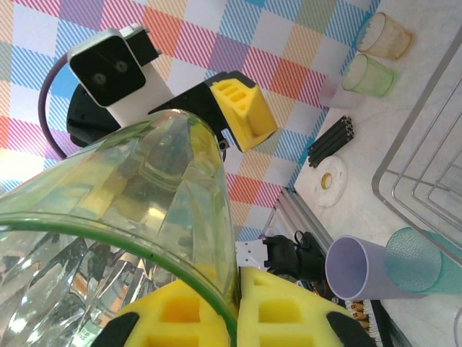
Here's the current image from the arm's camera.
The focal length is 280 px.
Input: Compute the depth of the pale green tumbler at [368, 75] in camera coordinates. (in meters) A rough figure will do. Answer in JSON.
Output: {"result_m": 0.53}
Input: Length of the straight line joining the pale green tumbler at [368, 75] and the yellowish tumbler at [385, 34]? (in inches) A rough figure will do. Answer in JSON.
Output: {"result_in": 3}
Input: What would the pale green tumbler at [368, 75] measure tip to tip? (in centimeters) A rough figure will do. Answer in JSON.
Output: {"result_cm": 9}
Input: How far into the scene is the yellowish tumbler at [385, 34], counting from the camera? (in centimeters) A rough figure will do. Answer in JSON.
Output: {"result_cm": 51}
